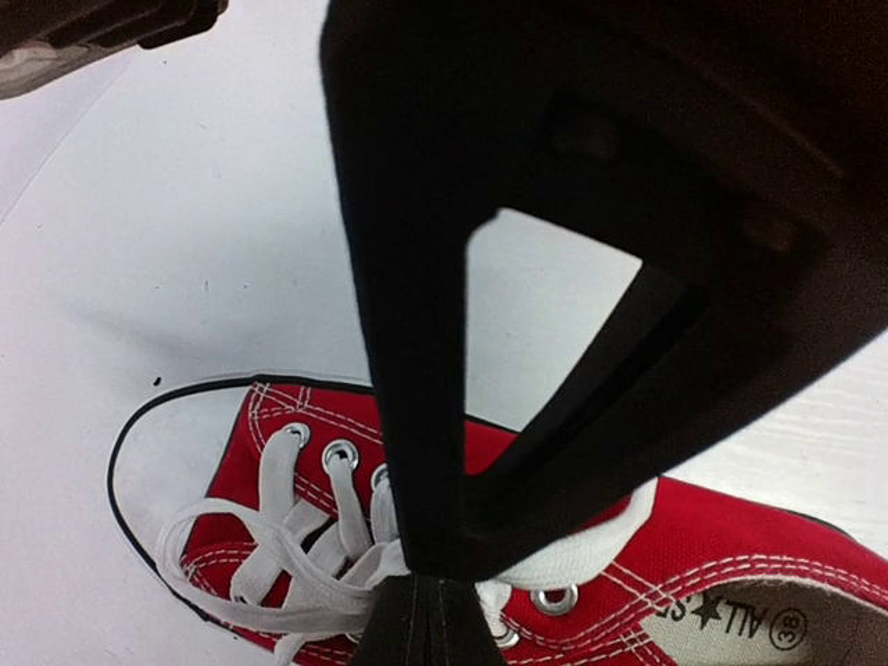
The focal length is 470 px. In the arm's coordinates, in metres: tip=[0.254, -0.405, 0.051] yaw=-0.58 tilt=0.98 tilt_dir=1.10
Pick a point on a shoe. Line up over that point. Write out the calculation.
Shoe: at (264, 516)
Going straight down, the gripper lands at: (460, 567)
Offset right in the image ~ -0.046 m
Offset up in the image ~ 0.010 m
Image right, in the arm's axes = (cos(yaw), sin(yaw)) = (cos(-0.58), sin(-0.58)) = (0.836, -0.548)
Image up, in the arm's axes = (-sin(yaw), cos(yaw)) = (0.548, 0.836)
Move = offset right * image right + offset up * image up = -0.046 * (0.836, -0.548) + 0.010 * (0.548, 0.836) = (-0.033, 0.034) m
Goal = tip + move = (0.254, -0.405) + (-0.033, 0.034) = (0.221, -0.371) m
Length of the move = sqrt((-0.033)**2 + 0.034**2) = 0.047 m
Lined up before moving (within 0.02 m)? 0.047 >= 0.02, so no
